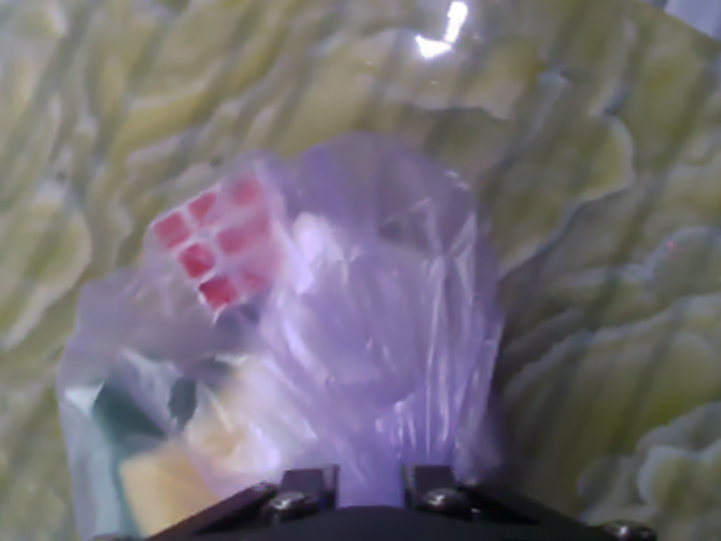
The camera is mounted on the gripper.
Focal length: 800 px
how far away is point [230, 287] from the camera in this shot
A. 23.9 inches
B. 14.4 inches
B. 14.4 inches
Quick check: how far is point [688, 167] from point [691, 239]?
A. 2.6 inches
B. 1.0 inches
C. 1.6 inches
C. 1.6 inches
Tell me the distance from the viewpoint to point [695, 147].
A. 17.3 inches
B. 9.1 inches
A. 17.3 inches
Depth reading at point [232, 338]?
A. 23.2 inches
B. 39.0 inches
C. 13.7 inches
C. 13.7 inches
Tell me the distance from the viewpoint to point [235, 228].
A. 32.1 inches
B. 14.7 inches
B. 14.7 inches
Estimate the camera's range to point [691, 239].
A. 34.3 inches
B. 17.2 inches
C. 8.6 inches
D. 68.4 inches
B. 17.2 inches
What distance is point [304, 94] from the camera at?
A. 29.5 inches
B. 17.2 inches
C. 10.0 inches
D. 5.8 inches
B. 17.2 inches
